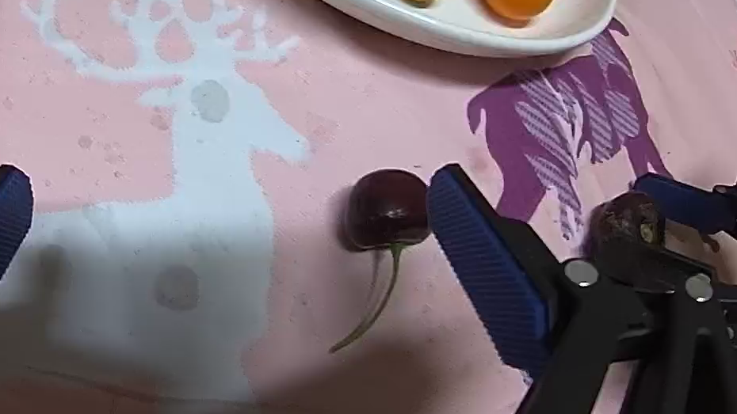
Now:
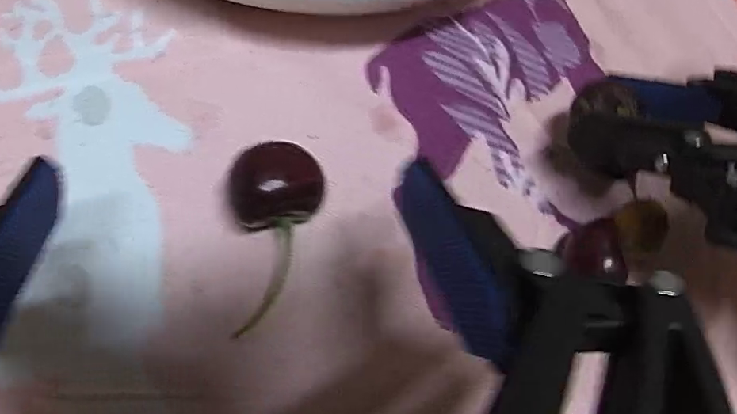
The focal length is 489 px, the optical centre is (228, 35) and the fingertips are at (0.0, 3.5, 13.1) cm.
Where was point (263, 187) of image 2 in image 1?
[388, 213]
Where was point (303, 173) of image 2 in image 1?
[420, 205]
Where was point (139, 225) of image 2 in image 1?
[251, 232]
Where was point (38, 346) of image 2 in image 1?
[139, 346]
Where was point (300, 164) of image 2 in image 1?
[418, 195]
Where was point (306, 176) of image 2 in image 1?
[422, 207]
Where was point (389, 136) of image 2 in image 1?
[481, 176]
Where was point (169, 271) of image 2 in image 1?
[277, 281]
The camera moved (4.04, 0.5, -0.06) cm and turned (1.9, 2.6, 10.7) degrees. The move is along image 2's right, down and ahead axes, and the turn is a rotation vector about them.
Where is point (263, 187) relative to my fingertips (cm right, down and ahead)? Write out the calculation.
Same point in image 1: (388, 213)
Lens distortion: too large to triangulate
Depth by eye ≈ 13.4 cm
Right of the camera = (x - centre x) · depth / focal length = (263 - 228) · 13.4 / 489 = 1.0 cm
Down from the camera = (y - centre y) · depth / focal length = (187 - 35) · 13.4 / 489 = 4.2 cm
From the fingertips = (right, down, depth) - fingertips = (1.0, 4.2, 13.4) - (0.0, 3.5, 13.1) = (1.0, 0.7, 0.3) cm
Between the fingers? yes
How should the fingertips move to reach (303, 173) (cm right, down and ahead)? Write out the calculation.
Same point in image 1: (420, 205)
Lens distortion: too large to triangulate
Depth by eye ≈ 13.6 cm
Right of the camera ≈ 2.1 cm
Down from the camera ≈ 4.0 cm
From the fingertips = (right, down, depth) - fingertips = (2.1, 4.0, 13.6) - (0.0, 3.5, 13.1) = (2.1, 0.5, 0.5) cm
Between the fingers? maybe
